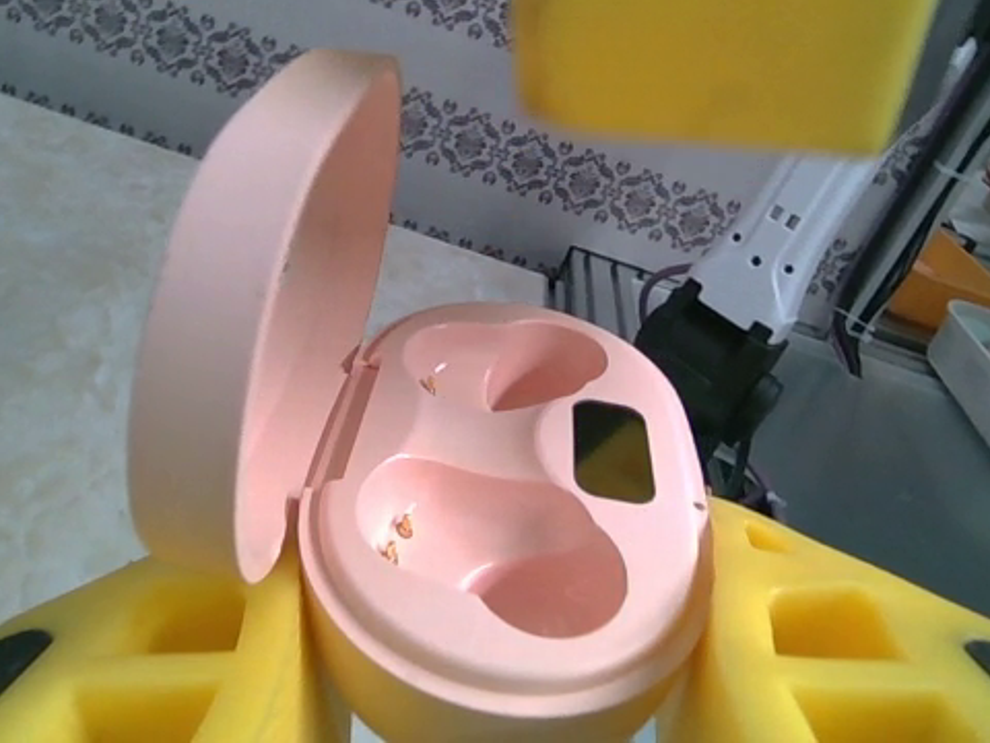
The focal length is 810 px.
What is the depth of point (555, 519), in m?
0.078
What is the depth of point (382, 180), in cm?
10.3
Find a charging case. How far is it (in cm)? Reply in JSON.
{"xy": [384, 486], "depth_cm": 8.0}
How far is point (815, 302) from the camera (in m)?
0.846
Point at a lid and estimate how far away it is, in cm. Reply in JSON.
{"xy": [279, 232], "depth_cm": 5.6}
